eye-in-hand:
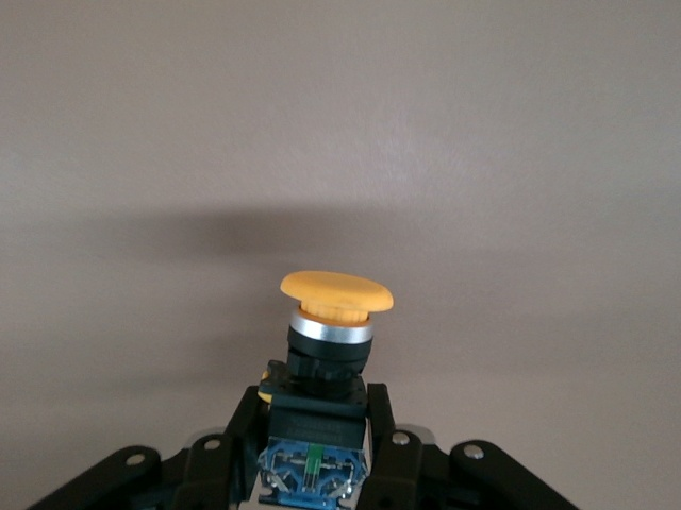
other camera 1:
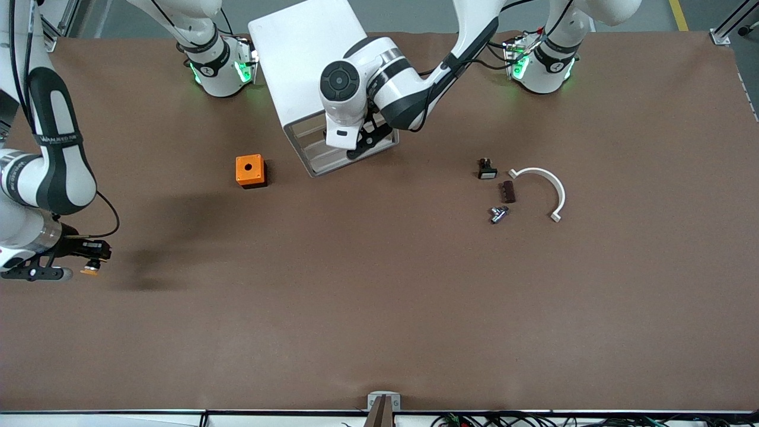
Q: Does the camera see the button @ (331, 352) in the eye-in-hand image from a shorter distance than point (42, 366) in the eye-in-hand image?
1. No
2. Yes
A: 2. Yes
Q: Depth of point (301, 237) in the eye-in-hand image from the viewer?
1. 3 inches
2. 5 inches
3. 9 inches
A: 3. 9 inches
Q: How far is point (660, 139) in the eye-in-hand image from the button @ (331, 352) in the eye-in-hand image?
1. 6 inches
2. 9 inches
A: 2. 9 inches
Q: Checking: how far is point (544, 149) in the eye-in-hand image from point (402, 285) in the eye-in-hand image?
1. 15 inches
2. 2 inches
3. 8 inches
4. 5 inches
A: 4. 5 inches
